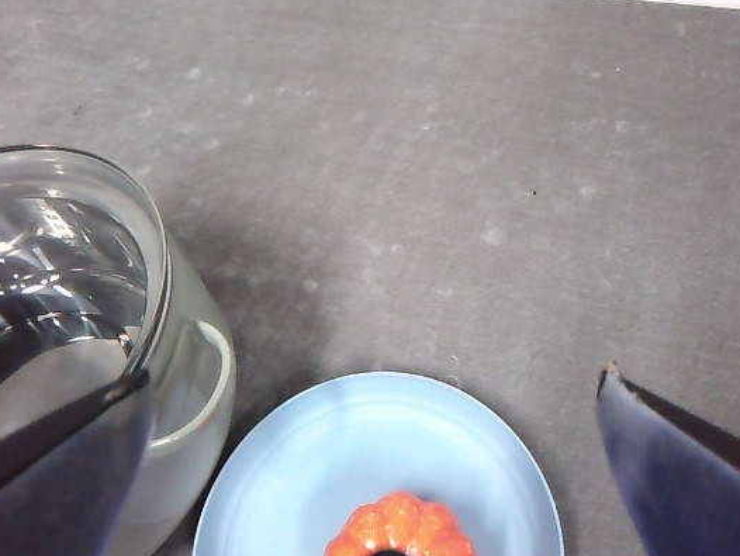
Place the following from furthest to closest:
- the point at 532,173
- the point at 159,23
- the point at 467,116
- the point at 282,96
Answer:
the point at 159,23 → the point at 282,96 → the point at 467,116 → the point at 532,173

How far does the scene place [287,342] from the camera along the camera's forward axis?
1.478 feet

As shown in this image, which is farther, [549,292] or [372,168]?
[372,168]

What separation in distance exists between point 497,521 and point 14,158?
354 mm

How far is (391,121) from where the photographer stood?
0.572 m

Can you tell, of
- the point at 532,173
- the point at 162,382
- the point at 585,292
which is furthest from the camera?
the point at 532,173

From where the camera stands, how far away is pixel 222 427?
1.213 ft

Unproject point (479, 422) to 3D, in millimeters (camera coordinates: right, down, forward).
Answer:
(66, 87, 383)

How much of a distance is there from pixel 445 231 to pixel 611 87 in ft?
0.719

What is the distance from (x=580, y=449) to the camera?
1.263 ft

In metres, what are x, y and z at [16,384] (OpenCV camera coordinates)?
(-0.244, 0.074, 0.445)

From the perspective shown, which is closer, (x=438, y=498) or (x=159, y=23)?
(x=438, y=498)

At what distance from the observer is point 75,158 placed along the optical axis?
1.242 ft

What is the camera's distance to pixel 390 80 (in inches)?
23.86

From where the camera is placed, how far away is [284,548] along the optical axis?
0.371 meters

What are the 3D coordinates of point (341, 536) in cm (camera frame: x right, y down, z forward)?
(-1.4, 13.0, 32.2)

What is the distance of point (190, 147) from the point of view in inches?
22.98

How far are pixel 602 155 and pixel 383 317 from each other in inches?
9.15

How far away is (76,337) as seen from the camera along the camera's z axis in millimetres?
456

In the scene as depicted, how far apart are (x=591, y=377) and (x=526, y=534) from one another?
11.0 cm

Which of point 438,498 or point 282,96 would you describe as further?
point 282,96

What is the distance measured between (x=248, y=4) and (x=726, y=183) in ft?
1.726

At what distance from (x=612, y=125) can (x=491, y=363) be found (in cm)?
25.1
